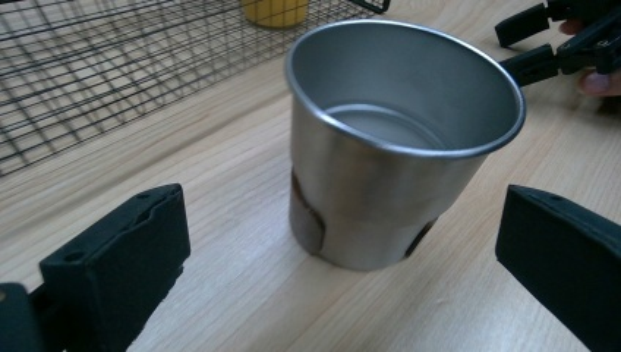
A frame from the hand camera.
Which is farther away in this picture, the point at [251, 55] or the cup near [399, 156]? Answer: the point at [251, 55]
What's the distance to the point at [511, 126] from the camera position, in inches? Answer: 3.7 in
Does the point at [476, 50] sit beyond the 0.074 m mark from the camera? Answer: yes
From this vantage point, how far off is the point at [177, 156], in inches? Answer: 7.3 in
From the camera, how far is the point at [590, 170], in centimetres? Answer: 21.0 cm
